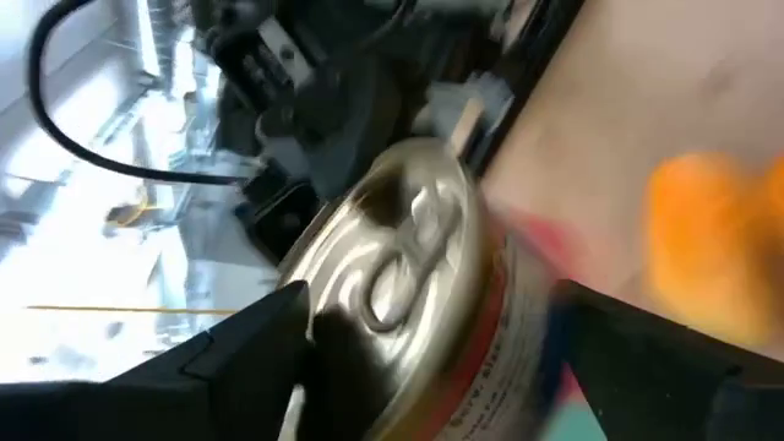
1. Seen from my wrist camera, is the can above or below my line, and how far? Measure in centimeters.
up: 1.5 centimetres
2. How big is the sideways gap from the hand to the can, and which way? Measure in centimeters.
left: 0.7 centimetres
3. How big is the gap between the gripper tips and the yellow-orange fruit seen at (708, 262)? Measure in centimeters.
approximately 18.5 centimetres
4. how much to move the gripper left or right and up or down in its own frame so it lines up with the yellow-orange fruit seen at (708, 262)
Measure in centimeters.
right: 15.6 centimetres and down: 3.5 centimetres
